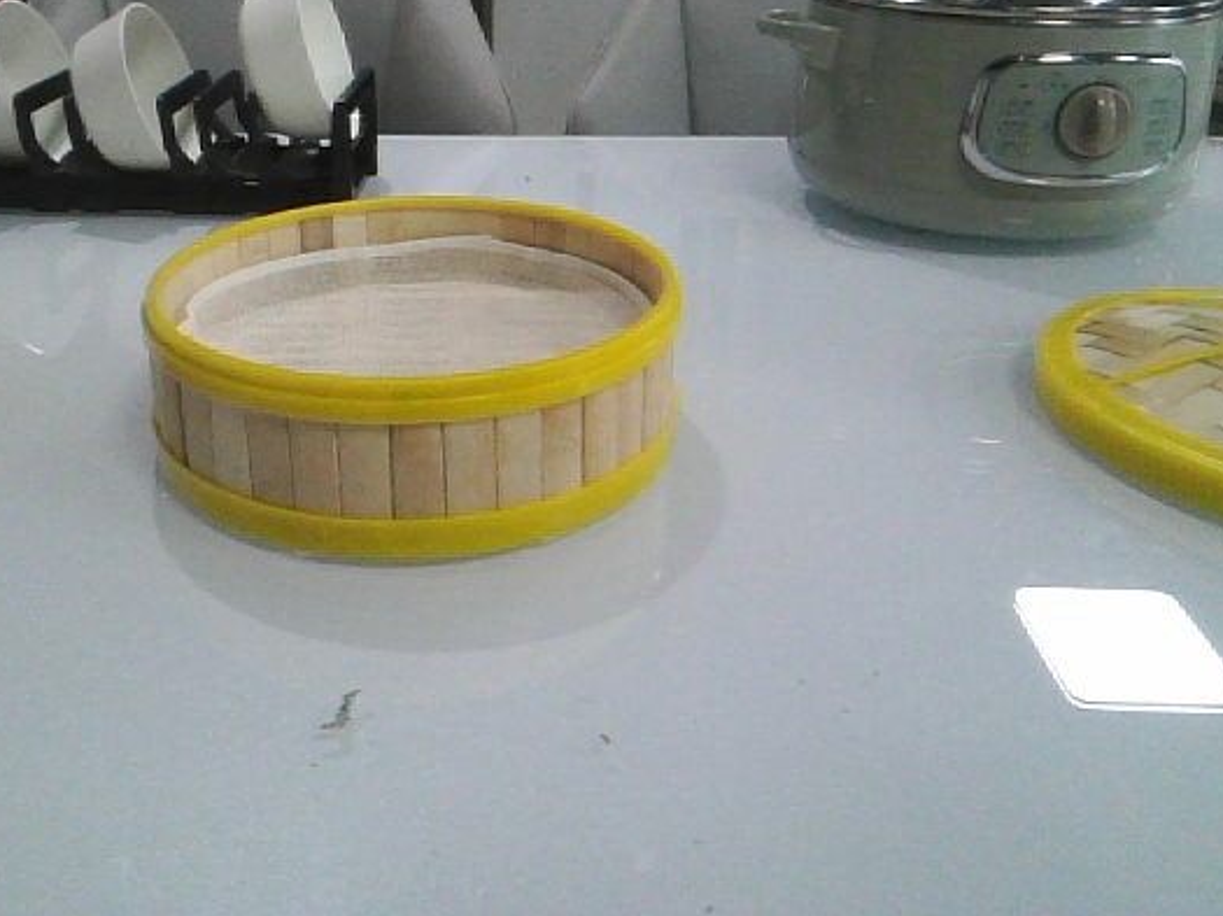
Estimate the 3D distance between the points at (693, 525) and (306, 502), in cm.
14.3
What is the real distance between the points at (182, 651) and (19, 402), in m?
0.212
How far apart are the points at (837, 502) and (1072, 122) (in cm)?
31.8
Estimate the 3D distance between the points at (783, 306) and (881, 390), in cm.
10.6
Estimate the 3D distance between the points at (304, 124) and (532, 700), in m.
0.496
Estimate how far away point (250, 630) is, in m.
0.373
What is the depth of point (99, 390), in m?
0.534
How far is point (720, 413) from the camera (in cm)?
50.8
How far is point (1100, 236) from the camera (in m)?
0.667
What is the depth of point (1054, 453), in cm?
47.2
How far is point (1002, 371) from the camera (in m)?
0.547
